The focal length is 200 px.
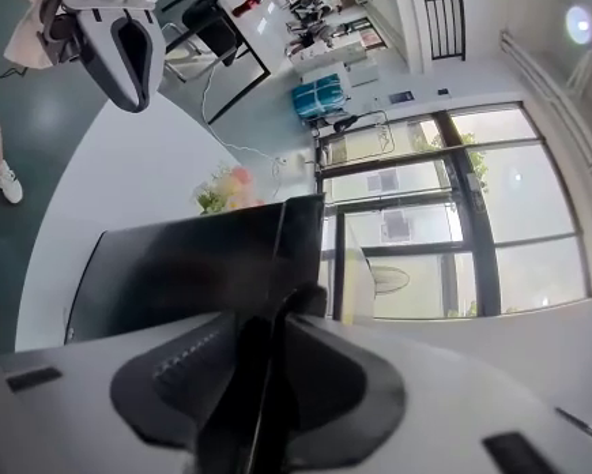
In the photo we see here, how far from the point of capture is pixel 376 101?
342.5 centimetres

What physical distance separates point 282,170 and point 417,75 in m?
3.529

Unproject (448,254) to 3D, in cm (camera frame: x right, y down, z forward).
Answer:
(220.3, 28.4, 270.8)

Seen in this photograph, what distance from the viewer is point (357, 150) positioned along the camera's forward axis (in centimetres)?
367.3

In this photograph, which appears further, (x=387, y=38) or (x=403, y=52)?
(x=387, y=38)

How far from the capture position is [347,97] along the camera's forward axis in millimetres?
3645

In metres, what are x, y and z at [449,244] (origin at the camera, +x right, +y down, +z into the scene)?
(2.236, 0.151, 2.716)

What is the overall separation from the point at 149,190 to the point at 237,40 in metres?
1.280

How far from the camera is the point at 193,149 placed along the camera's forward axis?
23.04 inches

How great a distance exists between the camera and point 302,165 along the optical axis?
3361mm

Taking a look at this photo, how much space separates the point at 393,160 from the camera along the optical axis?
3.318 m

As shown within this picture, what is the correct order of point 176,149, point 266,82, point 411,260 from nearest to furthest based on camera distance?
point 176,149, point 266,82, point 411,260

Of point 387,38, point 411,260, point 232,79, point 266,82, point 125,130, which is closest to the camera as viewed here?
point 125,130

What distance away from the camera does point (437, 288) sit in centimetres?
267.3

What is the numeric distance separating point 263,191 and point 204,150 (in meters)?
1.665

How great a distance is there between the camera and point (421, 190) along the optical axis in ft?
10.002

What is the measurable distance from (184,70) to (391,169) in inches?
131.33

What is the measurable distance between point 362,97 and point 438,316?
4.045 meters

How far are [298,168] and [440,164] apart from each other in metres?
2.367

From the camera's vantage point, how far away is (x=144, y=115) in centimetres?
41.0

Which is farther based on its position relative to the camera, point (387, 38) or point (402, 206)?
point (387, 38)

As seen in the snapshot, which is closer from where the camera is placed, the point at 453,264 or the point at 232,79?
the point at 232,79

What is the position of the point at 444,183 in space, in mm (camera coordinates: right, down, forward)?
(2380, -786, 2907)
